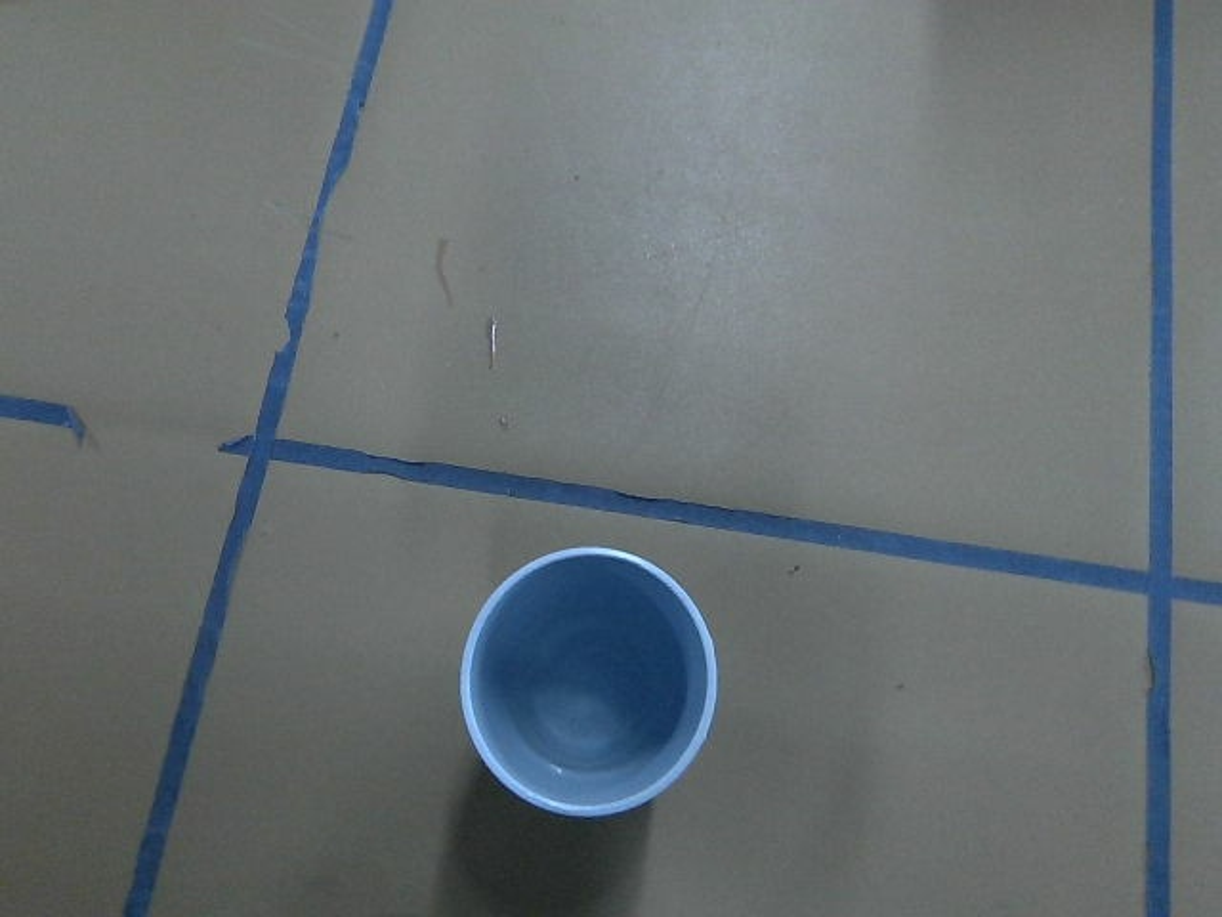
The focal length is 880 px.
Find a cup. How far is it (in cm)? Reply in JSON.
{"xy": [587, 679], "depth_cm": 36.1}
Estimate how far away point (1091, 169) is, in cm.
43.4
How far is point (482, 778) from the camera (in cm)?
35.8
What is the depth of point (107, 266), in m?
0.412
